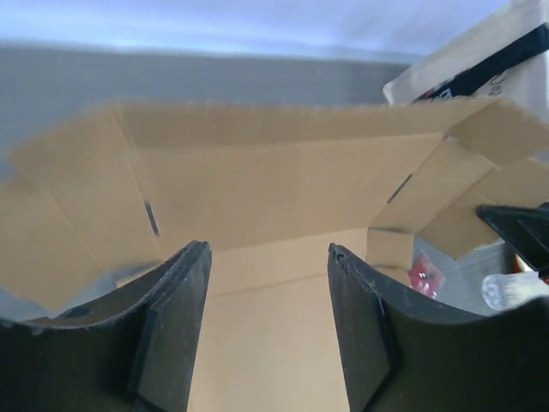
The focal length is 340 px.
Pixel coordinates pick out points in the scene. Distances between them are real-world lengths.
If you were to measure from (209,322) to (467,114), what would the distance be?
34.5 centimetres

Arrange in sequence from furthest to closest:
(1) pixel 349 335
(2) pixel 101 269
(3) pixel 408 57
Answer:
(3) pixel 408 57 → (2) pixel 101 269 → (1) pixel 349 335

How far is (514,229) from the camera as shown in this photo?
0.34m

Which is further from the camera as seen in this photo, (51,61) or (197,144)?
(51,61)

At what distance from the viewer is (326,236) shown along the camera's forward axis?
19.19 inches

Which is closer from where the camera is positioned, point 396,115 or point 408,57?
point 396,115

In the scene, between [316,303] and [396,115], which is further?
[316,303]

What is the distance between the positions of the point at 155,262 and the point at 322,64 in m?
0.44

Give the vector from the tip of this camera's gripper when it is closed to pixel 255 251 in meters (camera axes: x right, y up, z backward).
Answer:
(-0.023, -0.039, -0.299)

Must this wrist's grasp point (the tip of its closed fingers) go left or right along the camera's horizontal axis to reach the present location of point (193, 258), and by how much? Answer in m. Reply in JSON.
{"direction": "left", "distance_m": 0.026}

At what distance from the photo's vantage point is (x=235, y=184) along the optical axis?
0.30 metres

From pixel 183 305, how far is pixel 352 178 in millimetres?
265

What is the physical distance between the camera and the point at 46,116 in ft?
1.29

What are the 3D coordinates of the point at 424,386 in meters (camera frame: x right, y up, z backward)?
(0.027, -0.033, -0.061)

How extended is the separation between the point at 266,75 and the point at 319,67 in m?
0.11

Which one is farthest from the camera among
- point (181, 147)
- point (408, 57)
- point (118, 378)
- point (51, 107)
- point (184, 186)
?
point (408, 57)

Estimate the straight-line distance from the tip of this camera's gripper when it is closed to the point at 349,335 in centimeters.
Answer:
5.5

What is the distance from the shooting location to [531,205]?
1.073ft

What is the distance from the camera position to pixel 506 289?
57.9cm

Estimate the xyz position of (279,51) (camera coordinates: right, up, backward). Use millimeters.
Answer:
(7, 266, -568)

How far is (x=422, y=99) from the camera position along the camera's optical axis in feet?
1.89

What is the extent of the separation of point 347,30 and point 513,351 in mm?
661

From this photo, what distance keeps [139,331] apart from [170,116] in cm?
16.1

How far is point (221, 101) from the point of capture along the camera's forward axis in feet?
1.62

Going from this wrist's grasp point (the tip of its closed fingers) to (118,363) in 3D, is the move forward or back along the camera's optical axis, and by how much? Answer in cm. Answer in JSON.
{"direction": "back", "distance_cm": 8.8}

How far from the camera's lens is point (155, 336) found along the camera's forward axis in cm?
8.0

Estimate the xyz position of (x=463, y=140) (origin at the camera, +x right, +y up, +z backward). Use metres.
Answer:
(0.164, 0.059, -0.292)
